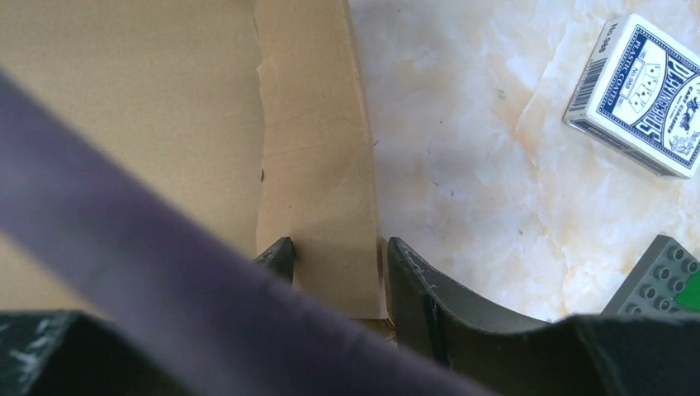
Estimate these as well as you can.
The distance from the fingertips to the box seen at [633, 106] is 7.8 in.
